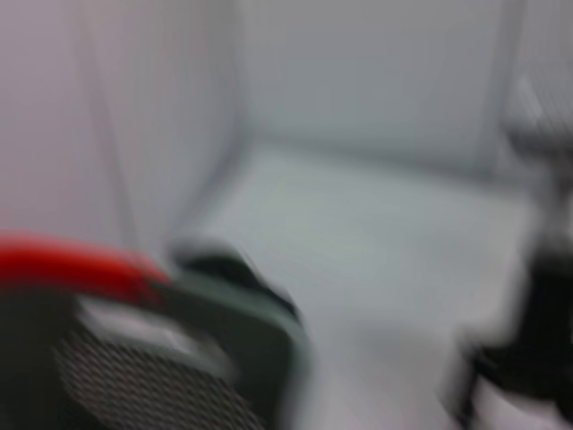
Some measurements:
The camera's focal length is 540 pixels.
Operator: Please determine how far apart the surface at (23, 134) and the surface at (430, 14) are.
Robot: About 56.5 centimeters.
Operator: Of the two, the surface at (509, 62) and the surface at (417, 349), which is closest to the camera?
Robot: The surface at (417, 349).
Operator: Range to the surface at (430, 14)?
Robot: About 75.2 centimeters.
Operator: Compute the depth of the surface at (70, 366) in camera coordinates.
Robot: About 41.6 centimeters.
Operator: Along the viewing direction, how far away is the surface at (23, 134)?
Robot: About 41.3 centimeters.
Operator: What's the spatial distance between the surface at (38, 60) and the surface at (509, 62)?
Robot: About 61.8 centimeters.
